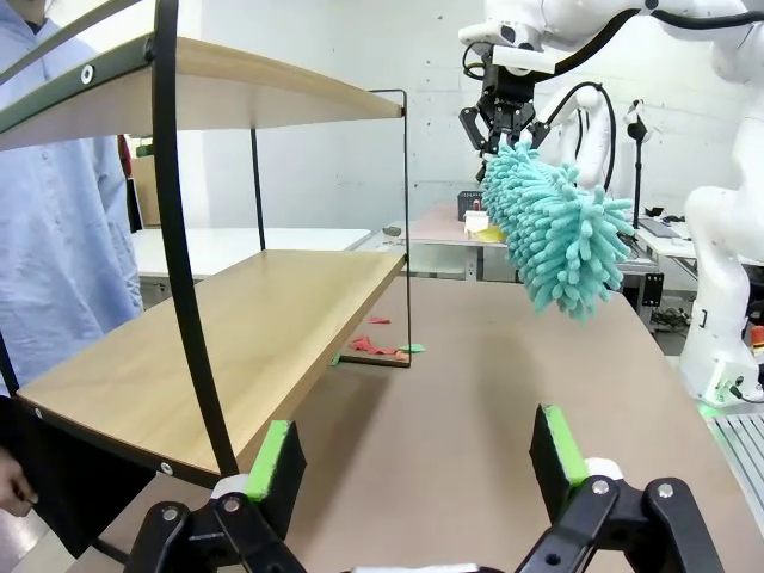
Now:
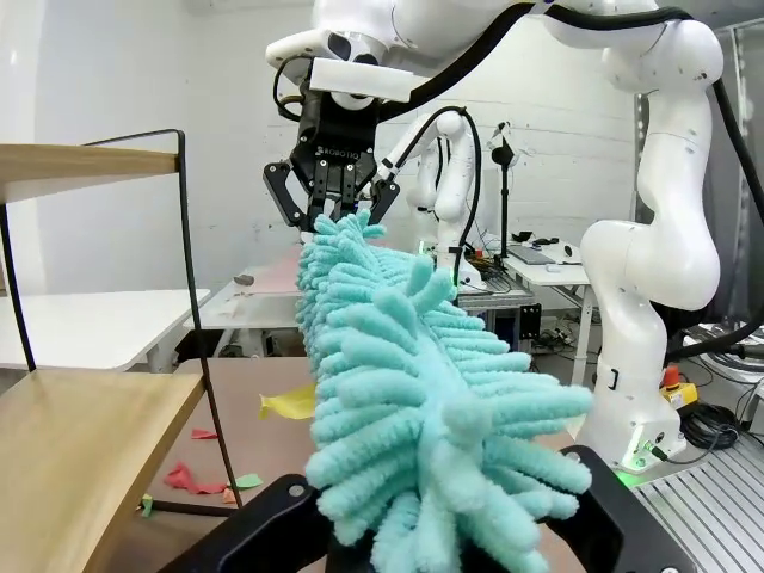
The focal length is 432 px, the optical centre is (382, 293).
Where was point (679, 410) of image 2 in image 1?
[760, 364]
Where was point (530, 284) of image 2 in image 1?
[658, 256]
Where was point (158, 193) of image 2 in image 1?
[315, 150]
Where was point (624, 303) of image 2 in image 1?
[716, 255]
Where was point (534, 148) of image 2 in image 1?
[666, 127]
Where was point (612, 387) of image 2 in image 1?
[702, 325]
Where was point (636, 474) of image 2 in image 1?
[716, 408]
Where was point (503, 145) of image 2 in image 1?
[637, 121]
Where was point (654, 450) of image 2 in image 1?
[732, 389]
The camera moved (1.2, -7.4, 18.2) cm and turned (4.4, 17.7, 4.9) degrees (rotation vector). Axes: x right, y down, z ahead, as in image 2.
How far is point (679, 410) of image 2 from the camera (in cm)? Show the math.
In image 1: (760, 364)
Lens distortion: too large to triangulate
Depth: about 67.5 cm
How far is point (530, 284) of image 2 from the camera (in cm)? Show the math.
In image 1: (658, 256)
Lens distortion: too large to triangulate
Depth: about 176.6 cm
